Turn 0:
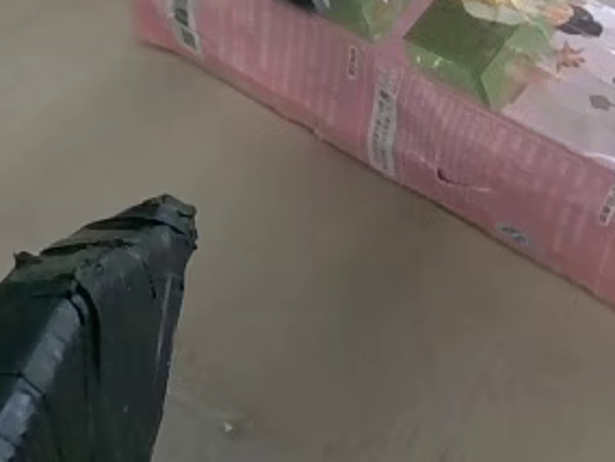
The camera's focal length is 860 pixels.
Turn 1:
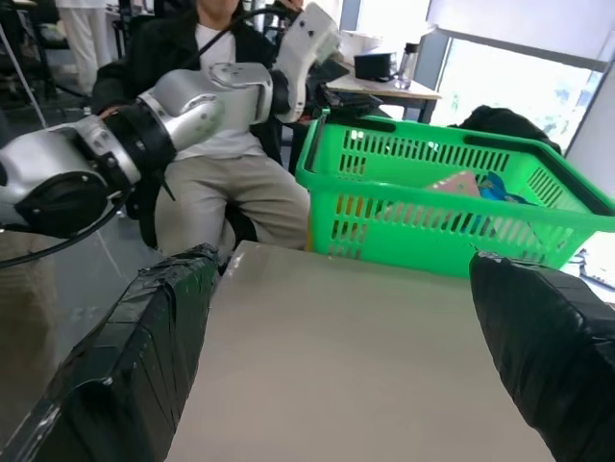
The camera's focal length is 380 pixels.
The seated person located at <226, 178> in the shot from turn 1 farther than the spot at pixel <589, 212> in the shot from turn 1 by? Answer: 19.5in
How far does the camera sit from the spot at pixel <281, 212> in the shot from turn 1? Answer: 38.1in
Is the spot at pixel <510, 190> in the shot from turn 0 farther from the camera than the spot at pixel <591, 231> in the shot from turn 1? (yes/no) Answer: No
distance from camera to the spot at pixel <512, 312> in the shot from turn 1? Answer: 3.2in
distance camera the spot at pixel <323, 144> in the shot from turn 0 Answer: 11.2in
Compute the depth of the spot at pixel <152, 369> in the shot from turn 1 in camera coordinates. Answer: 2.5in
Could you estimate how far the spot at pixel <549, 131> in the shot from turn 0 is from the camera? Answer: 8.5in
